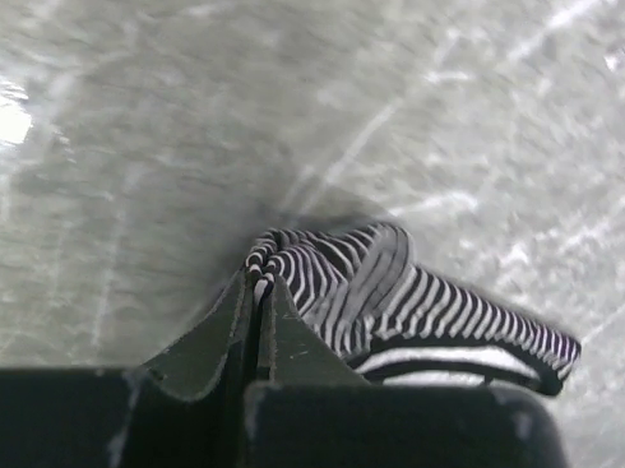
Question: In the actual world, the surface at (138, 167) is how far from the surface at (17, 239)? Answer in mm. Answer in JSON.
Answer: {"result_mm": 61}

Question: In the actual world, the surface at (563, 10) is how far from the surface at (338, 152)? Answer in mm. Answer in JSON.
Answer: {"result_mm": 138}

Question: In the actual world, the surface at (388, 138) is how far from the surface at (225, 189)? Answer in mm. Answer in JSON.
Answer: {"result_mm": 87}

Question: How far off is the surface at (338, 152) from whoever took this picture? Answer in mm. Answer in JSON.
Answer: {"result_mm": 249}

Question: Order the surface at (17, 239) and the surface at (563, 10) by distance to the camera: which is closest? Answer in JSON.
Answer: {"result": "surface at (17, 239)"}

